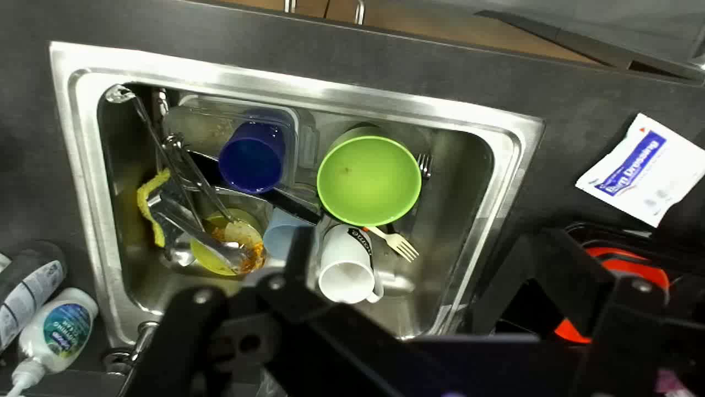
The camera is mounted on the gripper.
**Question:** In the actual world, the white packet at (646, 170) is how far from pixel (116, 41) (mm)?
**Answer:** 623

**Question:** What is the distance between pixel (412, 187) and pixel (193, 193), measured point to point (mm)?
**Answer:** 333

**Question:** what is distance of the white packet at (646, 170) to the camera
Measure in mm.
**Answer:** 495

